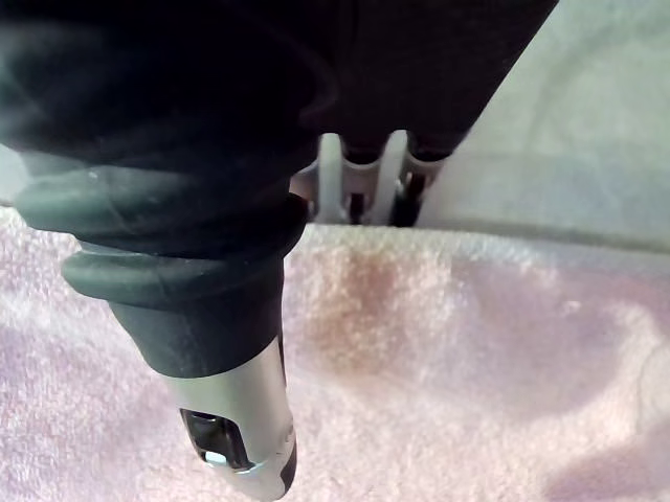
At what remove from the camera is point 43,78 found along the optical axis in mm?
42

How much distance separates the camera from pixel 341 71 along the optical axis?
6.4cm

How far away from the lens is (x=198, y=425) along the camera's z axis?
0.078m

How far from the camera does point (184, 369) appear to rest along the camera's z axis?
7.2 cm

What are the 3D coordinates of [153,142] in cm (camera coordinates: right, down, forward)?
(-2.7, -1.9, 4.9)

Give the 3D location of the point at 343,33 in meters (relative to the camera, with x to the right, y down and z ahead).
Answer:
(0.003, -0.045, 0.061)

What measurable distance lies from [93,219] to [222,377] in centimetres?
4.3

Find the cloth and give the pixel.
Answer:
(471, 356)

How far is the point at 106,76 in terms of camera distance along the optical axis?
0.138ft

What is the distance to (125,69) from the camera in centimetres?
4.3

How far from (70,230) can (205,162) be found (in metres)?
0.028

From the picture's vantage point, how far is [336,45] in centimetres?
6.1

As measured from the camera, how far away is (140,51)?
45mm

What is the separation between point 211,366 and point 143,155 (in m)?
0.047

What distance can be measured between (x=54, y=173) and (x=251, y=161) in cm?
3.1
